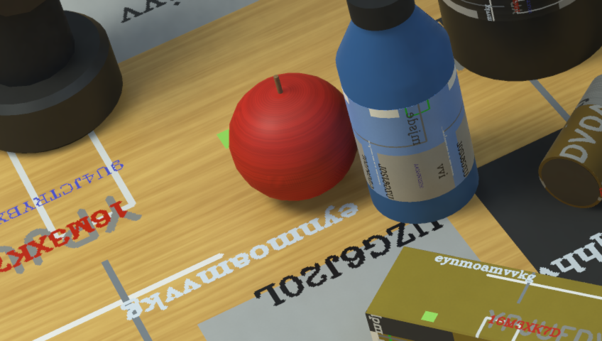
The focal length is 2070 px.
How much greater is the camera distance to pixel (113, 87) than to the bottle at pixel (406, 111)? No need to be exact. About 6 inches
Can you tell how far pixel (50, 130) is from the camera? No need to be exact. About 43 inches
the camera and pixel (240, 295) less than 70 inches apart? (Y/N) Y
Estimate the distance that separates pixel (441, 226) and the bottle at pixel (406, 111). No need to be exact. About 3 inches
